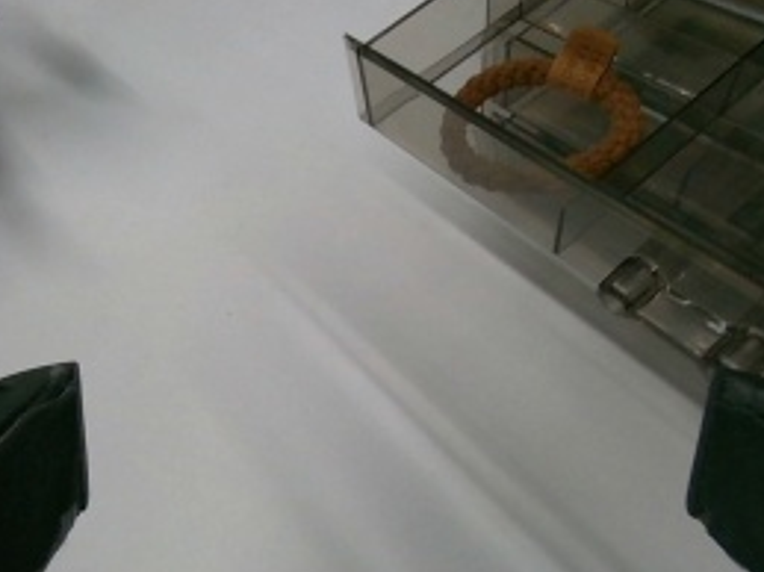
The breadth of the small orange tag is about 1.3 centimeters.
